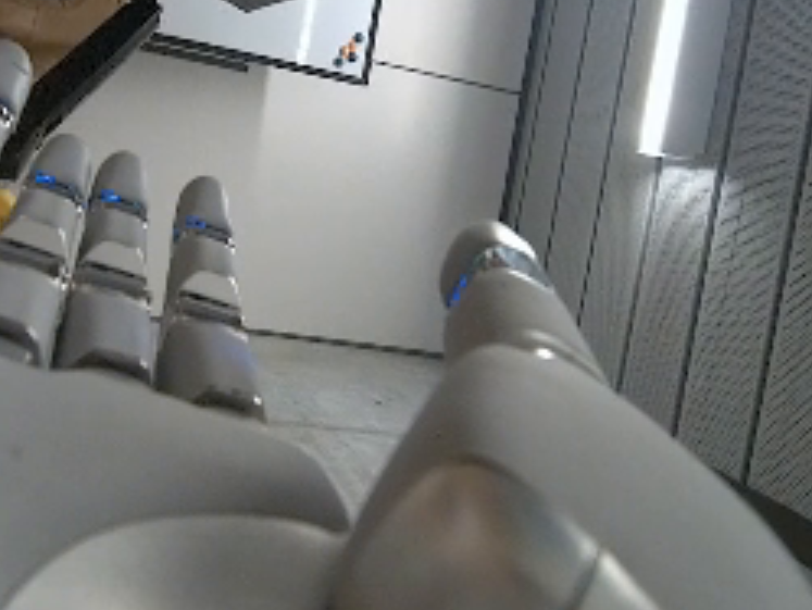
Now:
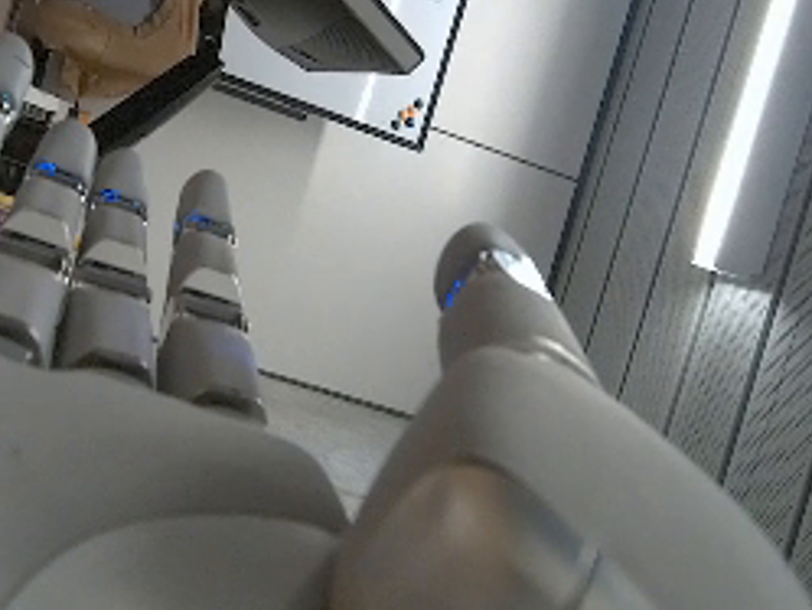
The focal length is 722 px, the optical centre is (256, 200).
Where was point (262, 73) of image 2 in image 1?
[199, 24]
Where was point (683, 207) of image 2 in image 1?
[624, 100]
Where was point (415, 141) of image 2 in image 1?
[359, 76]
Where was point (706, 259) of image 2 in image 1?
[651, 146]
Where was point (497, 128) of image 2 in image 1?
[437, 53]
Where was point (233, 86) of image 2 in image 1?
[170, 46]
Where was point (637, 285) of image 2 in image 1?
[589, 183]
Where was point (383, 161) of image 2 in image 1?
[330, 100]
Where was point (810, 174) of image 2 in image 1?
[739, 48]
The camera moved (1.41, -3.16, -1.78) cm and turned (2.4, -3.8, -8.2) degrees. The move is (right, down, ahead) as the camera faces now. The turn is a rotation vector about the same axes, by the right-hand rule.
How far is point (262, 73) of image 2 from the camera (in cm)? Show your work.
Same point in image 1: (199, 24)
Lens distortion: small, but non-square pixels can throw off triangulation
Estimated depth: about 205.2 cm
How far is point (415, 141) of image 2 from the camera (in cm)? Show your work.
Same point in image 1: (359, 76)
Lens distortion: small, but non-square pixels can throw off triangulation
Estimated depth: about 211.9 cm
